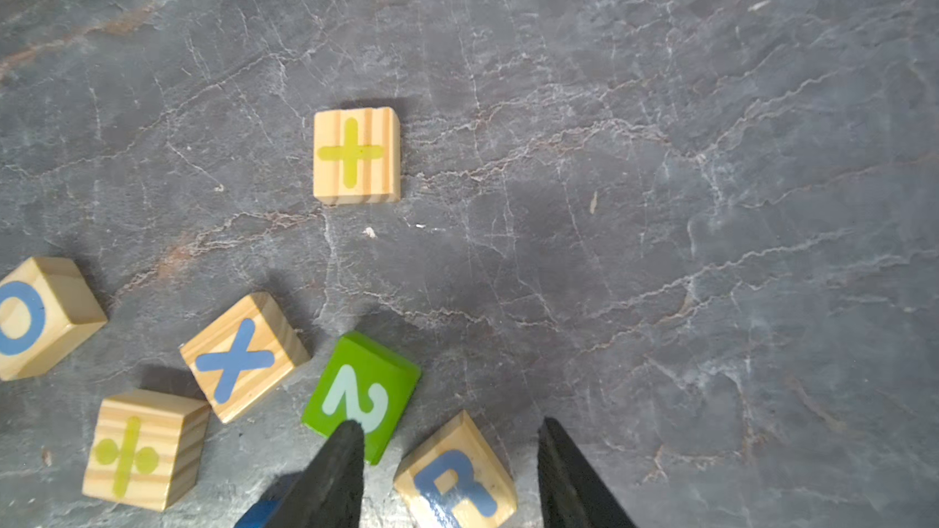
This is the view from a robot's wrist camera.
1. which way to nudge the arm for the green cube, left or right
Left
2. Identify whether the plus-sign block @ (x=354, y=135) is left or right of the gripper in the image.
Left
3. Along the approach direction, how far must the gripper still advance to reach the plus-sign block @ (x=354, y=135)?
Approximately 0.07 meters
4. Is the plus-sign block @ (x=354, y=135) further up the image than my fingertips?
Yes
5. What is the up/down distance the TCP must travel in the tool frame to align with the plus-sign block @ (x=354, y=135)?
Up by 0.06 meters
